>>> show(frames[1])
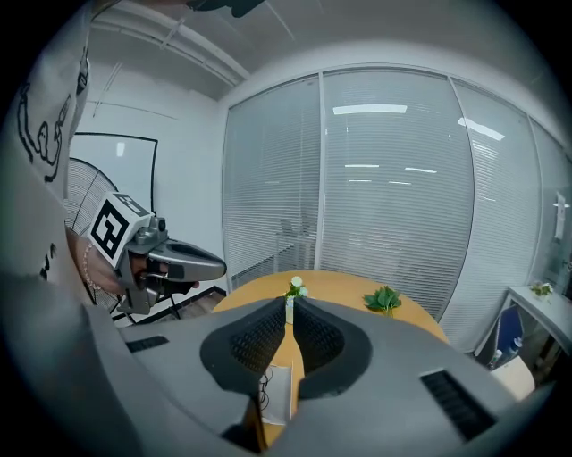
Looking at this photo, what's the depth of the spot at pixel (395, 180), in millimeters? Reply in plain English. That's 716 mm.
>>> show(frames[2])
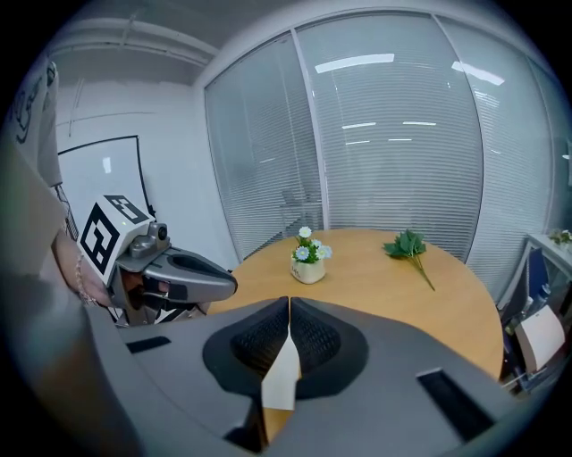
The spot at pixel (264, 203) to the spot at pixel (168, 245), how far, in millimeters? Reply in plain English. Just about 1085 mm.
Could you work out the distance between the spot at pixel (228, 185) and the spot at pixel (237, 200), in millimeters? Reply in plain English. 200 mm
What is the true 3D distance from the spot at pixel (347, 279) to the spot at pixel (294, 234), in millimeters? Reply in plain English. The distance is about 766 mm.
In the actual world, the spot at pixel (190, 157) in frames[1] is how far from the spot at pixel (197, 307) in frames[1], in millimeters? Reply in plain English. approx 1830 mm
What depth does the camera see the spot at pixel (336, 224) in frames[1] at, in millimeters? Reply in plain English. The camera is 946 mm from the spot at pixel (336, 224) in frames[1].
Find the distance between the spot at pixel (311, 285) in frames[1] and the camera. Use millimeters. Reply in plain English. About 765 mm from the camera.
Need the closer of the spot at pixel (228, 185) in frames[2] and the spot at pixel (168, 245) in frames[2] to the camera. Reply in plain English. The spot at pixel (168, 245) in frames[2] is the nearer one.
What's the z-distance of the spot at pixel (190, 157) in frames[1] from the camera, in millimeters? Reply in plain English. Estimated at 1262 mm.
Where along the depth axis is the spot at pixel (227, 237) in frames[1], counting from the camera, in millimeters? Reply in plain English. Depth: 1547 mm.
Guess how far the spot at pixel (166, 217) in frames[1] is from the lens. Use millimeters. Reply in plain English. It's 1130 mm away.
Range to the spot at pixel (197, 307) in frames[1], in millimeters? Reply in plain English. About 1392 mm from the camera.
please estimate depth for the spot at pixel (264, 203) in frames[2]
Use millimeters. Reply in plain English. It's roughly 1208 mm from the lens.
